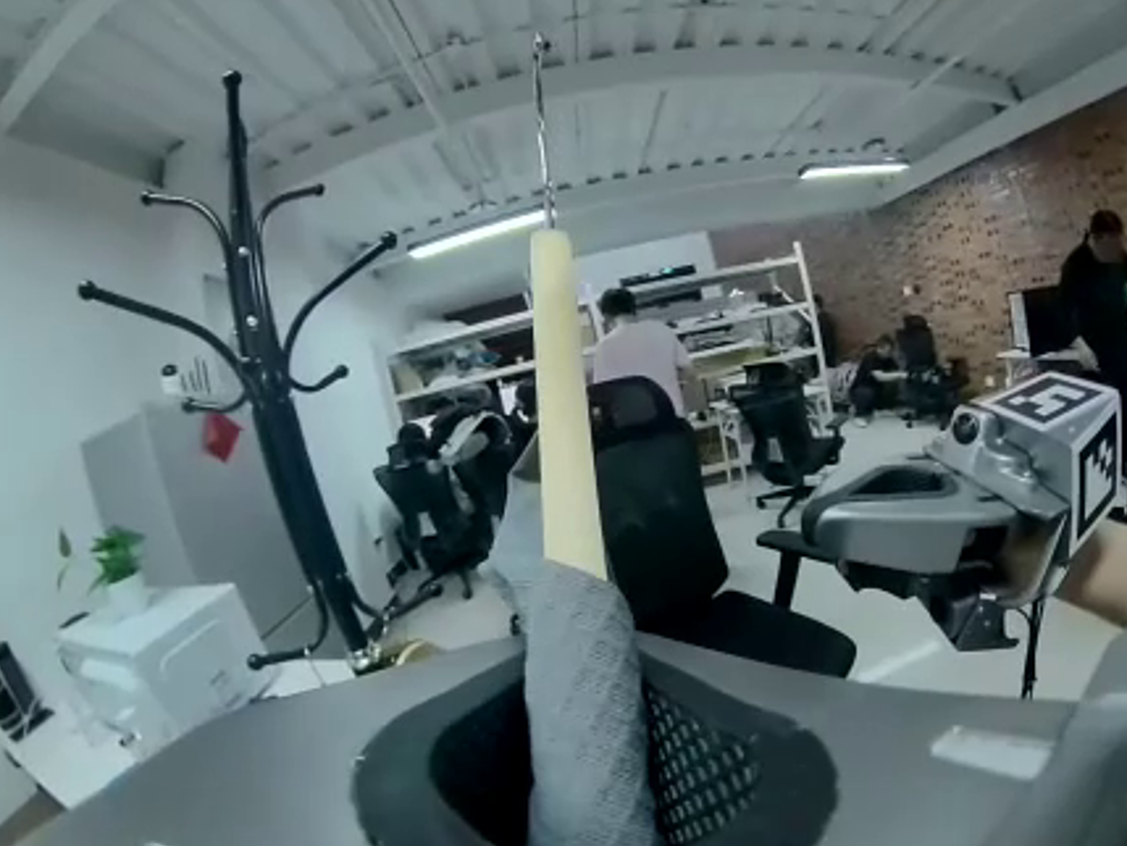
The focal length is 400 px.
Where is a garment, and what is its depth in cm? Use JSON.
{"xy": [639, 348], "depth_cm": 184.5}
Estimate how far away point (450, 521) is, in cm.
243.0
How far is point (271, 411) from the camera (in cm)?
40.2
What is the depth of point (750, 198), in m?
3.54
